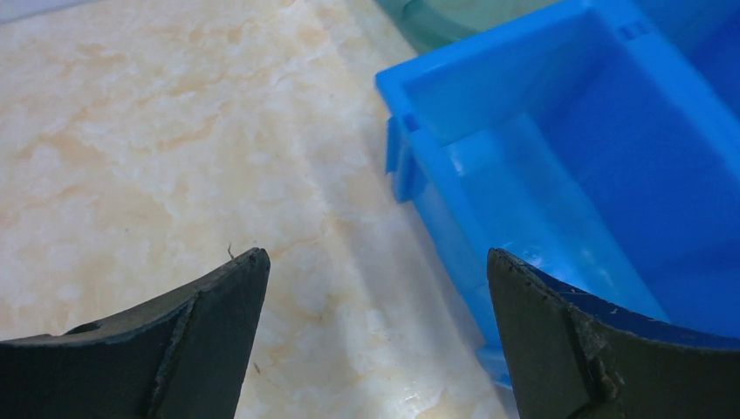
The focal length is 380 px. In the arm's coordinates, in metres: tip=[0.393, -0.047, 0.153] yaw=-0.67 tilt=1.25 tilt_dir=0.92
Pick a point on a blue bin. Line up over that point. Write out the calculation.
Blue bin: pixel (564, 161)
Spot straight below the gripper: (385, 305)
Offset right in the picture: about 0.146 m
Offset up in the picture: about 0.112 m
Picture right, in the arm's axes = (cos(yaw), sin(yaw)) = (cos(-0.67), sin(-0.67)) = (0.784, -0.621)
Picture up, in the arm's axes = (-sin(yaw), cos(yaw)) = (0.621, 0.784)
Move = offset right * picture right + offset up * picture up = 0.146 * (0.784, -0.621) + 0.112 * (0.621, 0.784) = (0.184, -0.003) m
Goal = tip + move = (0.393, -0.047) + (0.184, -0.003) = (0.577, -0.050) m
Distance to move = sqrt(0.184^2 + (-0.003)^2) = 0.184 m
Lined up to begin with (within 0.02 m)? 0.184 >= 0.02, so no
